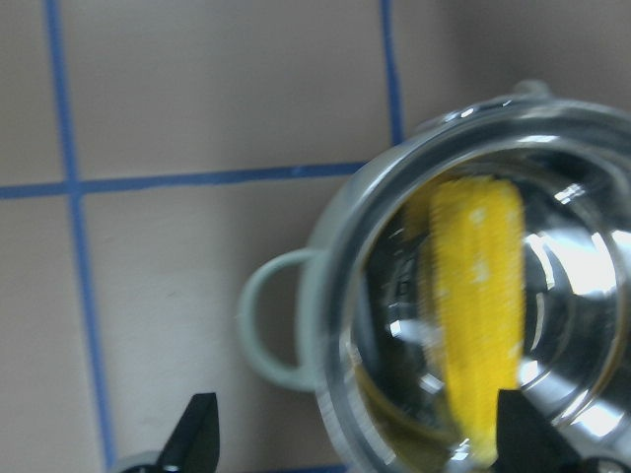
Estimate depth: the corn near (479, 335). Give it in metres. 0.311
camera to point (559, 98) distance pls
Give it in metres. 0.344
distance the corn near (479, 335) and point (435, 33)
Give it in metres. 0.217
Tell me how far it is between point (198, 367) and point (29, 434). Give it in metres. 0.134
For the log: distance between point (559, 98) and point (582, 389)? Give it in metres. 0.223
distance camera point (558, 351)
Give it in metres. 0.357
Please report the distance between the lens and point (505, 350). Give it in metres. 0.312
